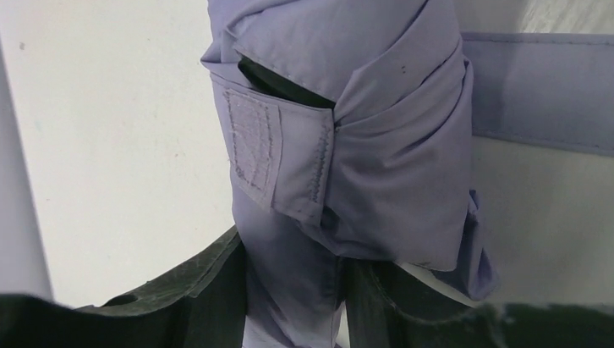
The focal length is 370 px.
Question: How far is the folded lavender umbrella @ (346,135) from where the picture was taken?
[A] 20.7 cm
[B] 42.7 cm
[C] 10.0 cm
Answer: [C] 10.0 cm

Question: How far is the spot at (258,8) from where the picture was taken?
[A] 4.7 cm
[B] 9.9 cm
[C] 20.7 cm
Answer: [B] 9.9 cm

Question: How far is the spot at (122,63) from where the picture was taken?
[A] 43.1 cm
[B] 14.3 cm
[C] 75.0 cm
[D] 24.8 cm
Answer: [D] 24.8 cm

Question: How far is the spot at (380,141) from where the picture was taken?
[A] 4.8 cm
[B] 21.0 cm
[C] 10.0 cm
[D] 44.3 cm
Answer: [C] 10.0 cm

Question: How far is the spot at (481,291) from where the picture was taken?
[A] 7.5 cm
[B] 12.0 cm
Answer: [B] 12.0 cm

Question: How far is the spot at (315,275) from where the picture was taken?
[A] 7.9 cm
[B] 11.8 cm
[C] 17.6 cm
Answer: [B] 11.8 cm

